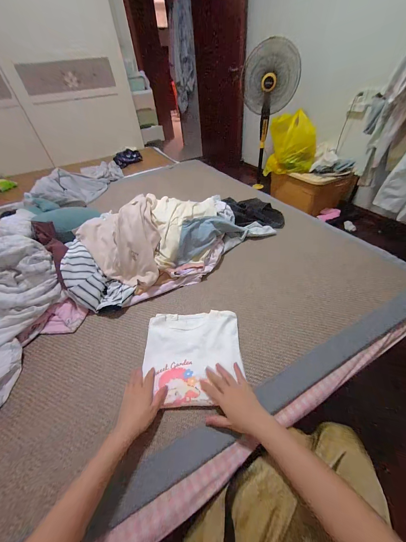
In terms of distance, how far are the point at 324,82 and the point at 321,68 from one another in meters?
0.102

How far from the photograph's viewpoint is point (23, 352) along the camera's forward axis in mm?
585

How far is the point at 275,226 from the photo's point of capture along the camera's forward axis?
98.9 centimetres

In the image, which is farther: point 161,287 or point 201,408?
point 161,287

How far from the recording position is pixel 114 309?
0.658 meters

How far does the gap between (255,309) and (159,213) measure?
1.648ft

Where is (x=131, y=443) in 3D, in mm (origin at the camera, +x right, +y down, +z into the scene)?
(-144, 348, 406)

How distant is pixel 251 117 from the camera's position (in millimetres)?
2120

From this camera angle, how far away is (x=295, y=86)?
1793 mm

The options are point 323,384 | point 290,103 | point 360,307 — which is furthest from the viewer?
point 290,103

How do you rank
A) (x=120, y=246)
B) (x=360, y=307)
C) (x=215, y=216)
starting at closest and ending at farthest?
(x=360, y=307) → (x=120, y=246) → (x=215, y=216)

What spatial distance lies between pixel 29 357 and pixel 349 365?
87.5cm

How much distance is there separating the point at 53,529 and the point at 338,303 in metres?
0.760

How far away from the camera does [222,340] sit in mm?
546

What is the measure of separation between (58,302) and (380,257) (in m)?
1.167

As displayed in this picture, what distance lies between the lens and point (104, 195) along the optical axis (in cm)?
156.3

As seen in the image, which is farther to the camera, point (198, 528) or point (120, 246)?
point (120, 246)

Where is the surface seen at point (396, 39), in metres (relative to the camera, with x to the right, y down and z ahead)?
(1.248, -1.490, 1.297)

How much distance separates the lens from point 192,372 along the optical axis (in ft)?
1.612

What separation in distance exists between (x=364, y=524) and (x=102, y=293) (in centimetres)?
76.1

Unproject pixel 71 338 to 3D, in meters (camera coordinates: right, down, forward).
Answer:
(-0.410, 0.209, 0.625)

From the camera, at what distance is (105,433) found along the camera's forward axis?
1.462 feet

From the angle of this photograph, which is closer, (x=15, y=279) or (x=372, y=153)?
(x=15, y=279)
